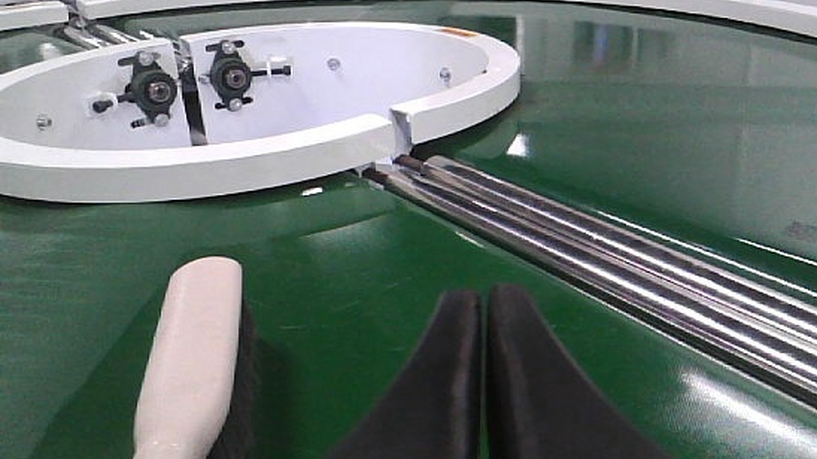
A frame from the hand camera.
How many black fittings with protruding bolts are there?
There are two black fittings with protruding bolts.
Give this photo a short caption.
White curved frame and shiny rods on a green surface
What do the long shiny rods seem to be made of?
Polished metal
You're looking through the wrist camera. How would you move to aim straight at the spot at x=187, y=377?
120 millimeters left, 127 millimeters down.
